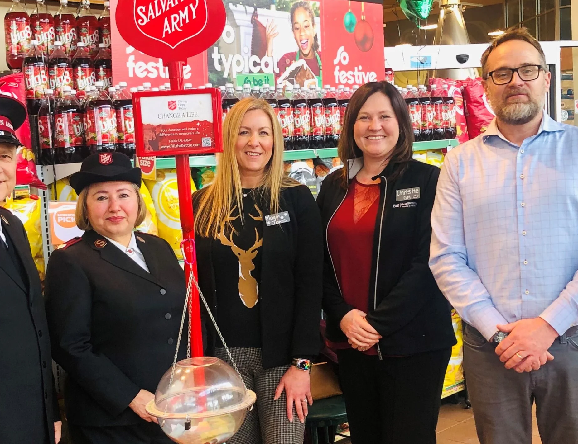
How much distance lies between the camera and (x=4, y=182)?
6.25 ft

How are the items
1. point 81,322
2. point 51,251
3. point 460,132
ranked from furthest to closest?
point 460,132 > point 51,251 > point 81,322

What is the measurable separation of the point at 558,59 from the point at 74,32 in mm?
4133

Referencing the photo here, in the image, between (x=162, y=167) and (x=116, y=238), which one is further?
(x=162, y=167)

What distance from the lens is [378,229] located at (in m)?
2.41

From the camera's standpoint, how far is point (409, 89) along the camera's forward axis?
4098mm

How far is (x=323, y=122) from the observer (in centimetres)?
363

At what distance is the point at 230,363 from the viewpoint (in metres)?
2.34

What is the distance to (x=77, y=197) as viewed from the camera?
3063 millimetres

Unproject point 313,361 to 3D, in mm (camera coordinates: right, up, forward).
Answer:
(94, -543, 2855)

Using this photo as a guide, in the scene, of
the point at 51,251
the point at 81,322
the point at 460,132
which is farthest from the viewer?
the point at 460,132

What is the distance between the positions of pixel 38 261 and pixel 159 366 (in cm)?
95

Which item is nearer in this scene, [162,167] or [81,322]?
[81,322]

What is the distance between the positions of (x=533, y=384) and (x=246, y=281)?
94 cm

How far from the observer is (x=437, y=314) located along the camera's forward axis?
245cm

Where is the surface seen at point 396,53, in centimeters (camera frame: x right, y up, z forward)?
(73, 114, 503)

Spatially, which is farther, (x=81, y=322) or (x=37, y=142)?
(x=37, y=142)

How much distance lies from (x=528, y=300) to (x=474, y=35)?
1701 cm

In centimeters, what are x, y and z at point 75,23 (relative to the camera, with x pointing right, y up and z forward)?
(-95, 89, 325)

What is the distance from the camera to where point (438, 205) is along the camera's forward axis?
7.91 feet

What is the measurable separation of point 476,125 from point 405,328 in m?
2.47

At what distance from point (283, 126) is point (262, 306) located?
1372 mm

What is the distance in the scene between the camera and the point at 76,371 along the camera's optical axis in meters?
2.18
